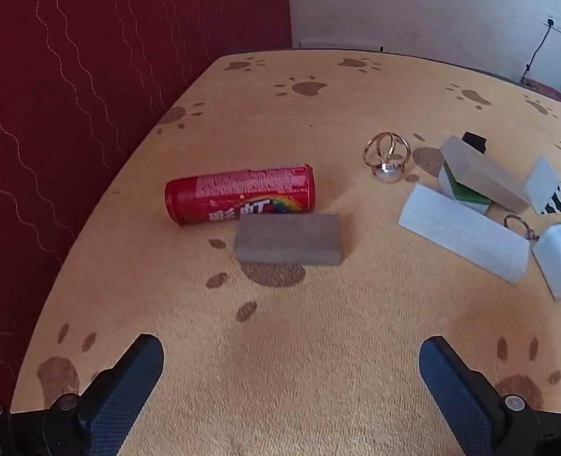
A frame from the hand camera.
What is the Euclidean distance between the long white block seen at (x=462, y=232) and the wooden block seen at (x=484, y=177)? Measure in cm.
about 3.7 cm
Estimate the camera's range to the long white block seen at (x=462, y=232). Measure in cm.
about 15.9 cm
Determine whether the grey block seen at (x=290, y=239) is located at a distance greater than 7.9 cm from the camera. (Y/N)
Y
